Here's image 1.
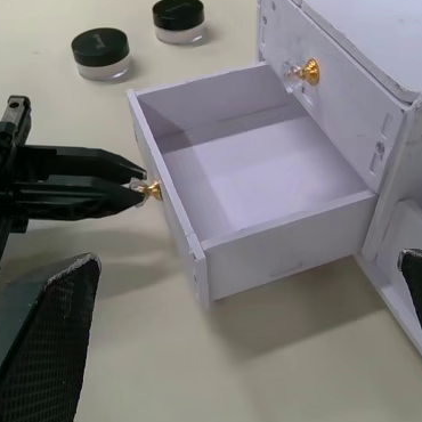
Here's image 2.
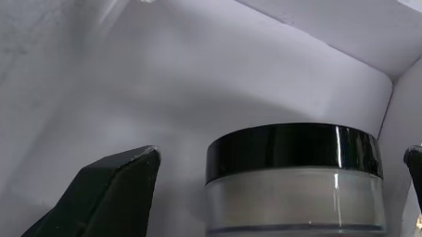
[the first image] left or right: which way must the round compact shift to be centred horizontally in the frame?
right
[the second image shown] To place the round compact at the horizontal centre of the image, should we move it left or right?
left
